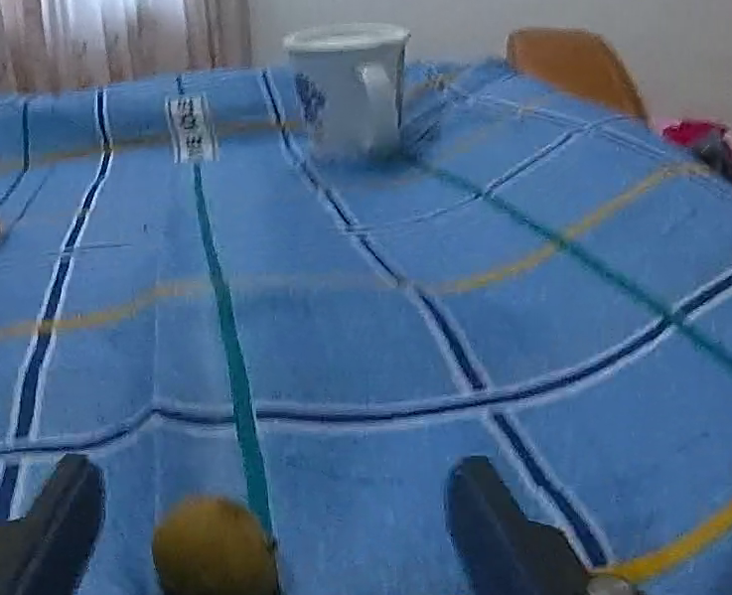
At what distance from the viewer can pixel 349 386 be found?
0.20m

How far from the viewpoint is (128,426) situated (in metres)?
0.17

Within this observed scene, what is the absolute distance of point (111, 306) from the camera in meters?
0.24

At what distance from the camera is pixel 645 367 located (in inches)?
7.62

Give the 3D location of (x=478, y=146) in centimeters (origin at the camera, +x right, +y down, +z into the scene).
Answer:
(7.6, -9.9, 39.3)

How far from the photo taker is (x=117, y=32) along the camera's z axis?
1.81 meters

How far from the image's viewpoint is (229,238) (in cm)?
31.2

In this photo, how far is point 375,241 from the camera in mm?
317

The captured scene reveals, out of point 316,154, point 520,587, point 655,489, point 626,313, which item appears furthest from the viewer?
point 316,154

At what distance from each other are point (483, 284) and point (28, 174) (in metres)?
0.41

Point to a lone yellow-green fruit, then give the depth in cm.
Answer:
[217, 556], 11.6 cm

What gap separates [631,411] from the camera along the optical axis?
18.0cm

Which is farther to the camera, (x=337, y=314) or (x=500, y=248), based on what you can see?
(x=500, y=248)

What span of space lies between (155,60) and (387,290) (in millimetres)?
2136

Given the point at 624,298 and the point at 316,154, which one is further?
the point at 316,154

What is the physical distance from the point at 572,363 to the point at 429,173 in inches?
8.89

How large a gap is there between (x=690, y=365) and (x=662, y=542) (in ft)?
0.23

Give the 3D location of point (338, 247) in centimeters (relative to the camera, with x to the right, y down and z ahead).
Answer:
(-1.4, -2.5, 30.9)
